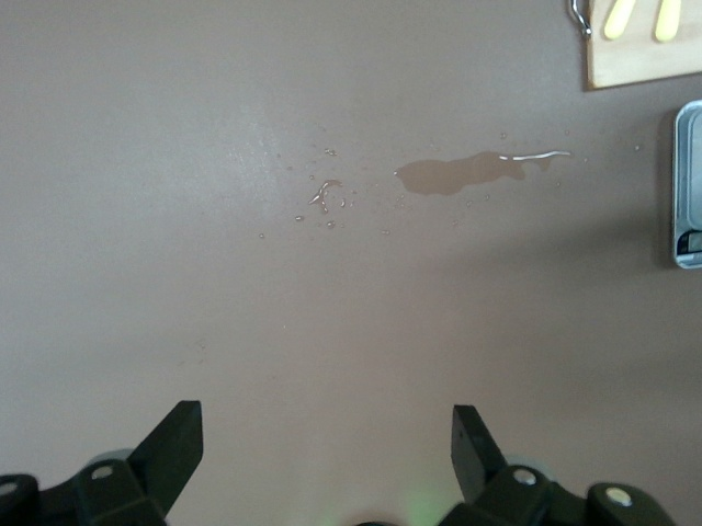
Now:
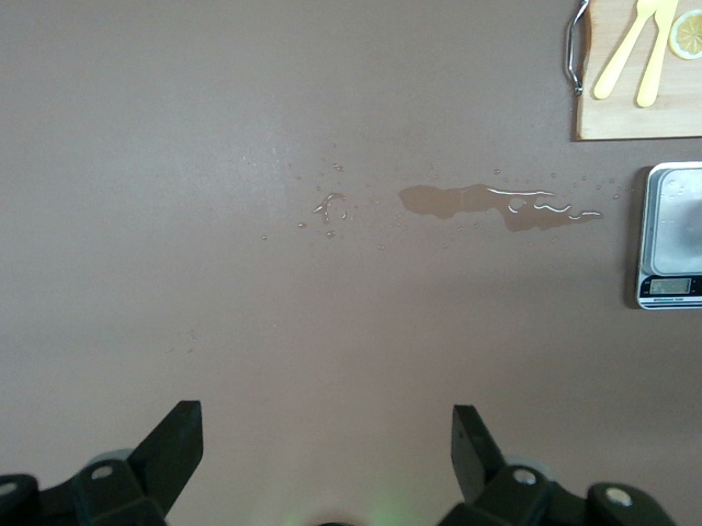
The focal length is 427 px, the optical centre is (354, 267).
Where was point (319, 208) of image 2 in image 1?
[316, 198]
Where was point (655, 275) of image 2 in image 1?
[693, 230]
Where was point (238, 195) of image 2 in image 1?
[229, 194]
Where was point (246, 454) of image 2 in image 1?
[271, 460]
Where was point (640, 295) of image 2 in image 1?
[677, 253]
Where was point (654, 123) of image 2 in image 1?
[678, 58]
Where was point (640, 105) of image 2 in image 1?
[659, 40]
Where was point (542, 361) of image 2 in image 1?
[573, 335]
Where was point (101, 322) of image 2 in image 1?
[108, 341]
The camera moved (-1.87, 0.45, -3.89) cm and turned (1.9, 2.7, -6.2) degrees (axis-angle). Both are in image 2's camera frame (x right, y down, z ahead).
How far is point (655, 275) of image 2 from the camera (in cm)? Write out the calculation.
In image 1: (693, 230)
Lens distortion: small
With the camera's turn undone = (693, 230) rotated by (-1.9, -2.7, 6.2) degrees = (662, 280)
Parallax in x = 662 - 655 = 7 px, too small to triangulate
Depth ≈ 58.7 cm
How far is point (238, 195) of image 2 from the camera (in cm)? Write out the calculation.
In image 1: (229, 194)
Lens distortion: small
With the camera's turn undone = (229, 194) rotated by (-1.9, -2.7, 6.2) degrees = (216, 193)
Parallax in x = 216 - 238 = -22 px
Pixels from centre = 216 - 354 = -138 px
Depth = (focal length * move right - pixels from centre * move ahead) / parallax = (427 * (-1.87) - (-138) * (-3.89)) / (-22) = (-798.49 - 536.82) / (-22) = -1335.31 / (-22) = 60.7 cm
